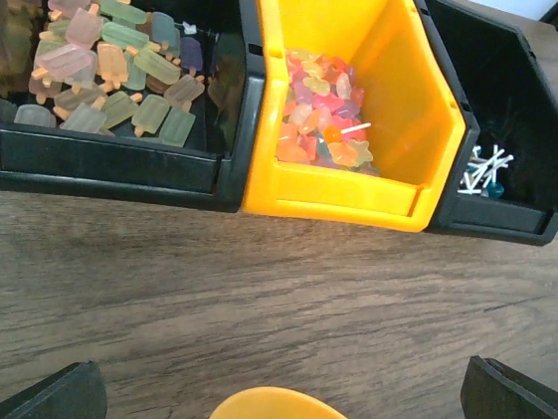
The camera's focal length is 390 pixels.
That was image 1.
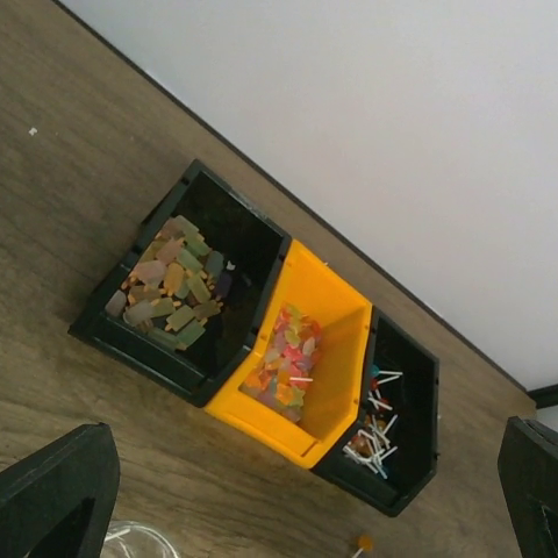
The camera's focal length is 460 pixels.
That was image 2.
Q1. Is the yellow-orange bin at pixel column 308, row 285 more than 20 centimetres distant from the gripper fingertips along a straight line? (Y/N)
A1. Y

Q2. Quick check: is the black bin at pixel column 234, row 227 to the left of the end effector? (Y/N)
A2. Y

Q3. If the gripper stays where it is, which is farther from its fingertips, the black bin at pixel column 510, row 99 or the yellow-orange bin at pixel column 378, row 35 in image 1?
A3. The black bin

